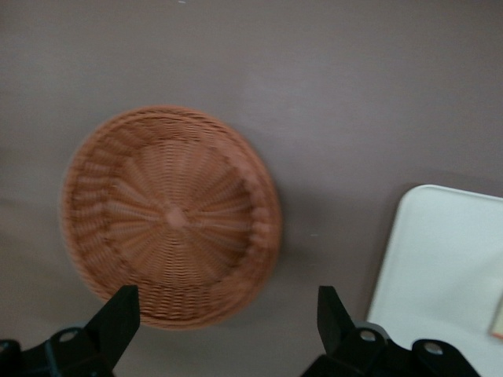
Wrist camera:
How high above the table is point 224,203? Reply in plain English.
Measured up from the table, point 224,203 is at 0.6 inches.
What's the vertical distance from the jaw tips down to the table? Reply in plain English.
To bring its tips level with the table, the hand must descend 10.5 inches.
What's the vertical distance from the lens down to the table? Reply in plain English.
The camera is 16.5 inches above the table.
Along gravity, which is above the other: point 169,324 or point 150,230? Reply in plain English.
Of point 169,324 and point 150,230, point 169,324 is higher.
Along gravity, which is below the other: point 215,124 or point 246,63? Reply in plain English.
Of point 215,124 and point 246,63, point 246,63 is lower.
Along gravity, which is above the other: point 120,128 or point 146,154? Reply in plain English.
The one that's higher is point 120,128.
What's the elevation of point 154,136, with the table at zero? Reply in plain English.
Relative to the table, the height of point 154,136 is 0.9 inches.
